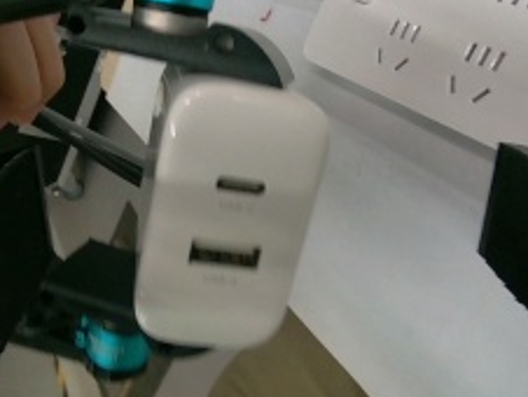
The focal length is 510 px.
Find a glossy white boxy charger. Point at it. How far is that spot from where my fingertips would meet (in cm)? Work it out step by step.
Where the fingertips would meet: pixel (254, 199), depth ≈ 11.2 cm
Glossy white boxy charger: pixel (241, 131), depth ≈ 8.6 cm
Ahead = object depth - fingertip depth = 8.6 - 11.2 = -2.6 cm
Right of the fingertips ≈ -0.4 cm
Down from the fingertips ≈ -1.3 cm
Total distance = √(ahead² + right² + down²) = √((-2.6)² + (-0.4)² + (-1.3)²) = 2.9 cm
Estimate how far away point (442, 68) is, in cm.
21.4
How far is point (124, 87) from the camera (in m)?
0.532
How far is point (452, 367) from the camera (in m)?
0.218
